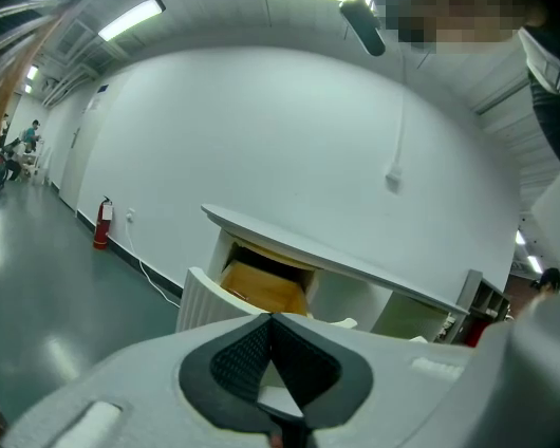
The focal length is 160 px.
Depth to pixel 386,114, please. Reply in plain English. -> Seen from the camera, pixel 386,114 lies at a depth of 32.8 inches.
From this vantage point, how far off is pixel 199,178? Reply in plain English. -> The distance from the camera to pixel 199,178 is 36.3 inches.
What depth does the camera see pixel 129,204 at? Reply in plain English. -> The depth of pixel 129,204 is 38.3 inches.
